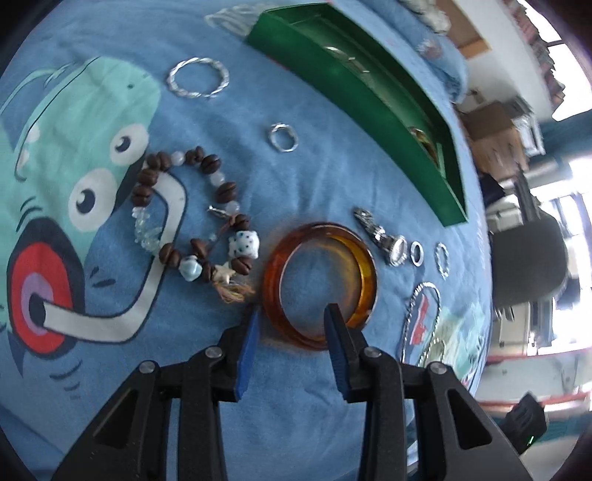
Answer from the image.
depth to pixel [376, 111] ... 6.2 inches
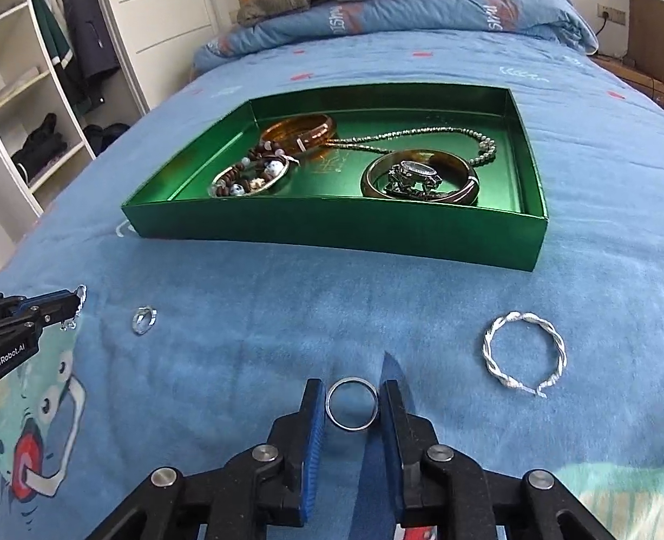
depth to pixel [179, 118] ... 21.8 inches
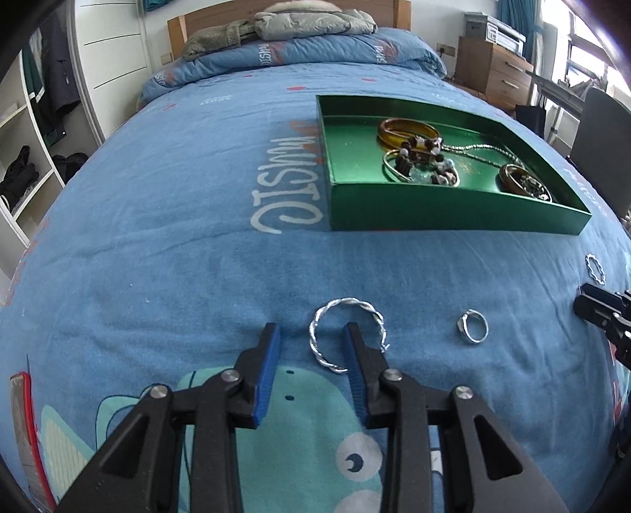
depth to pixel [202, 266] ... 5.5 inches
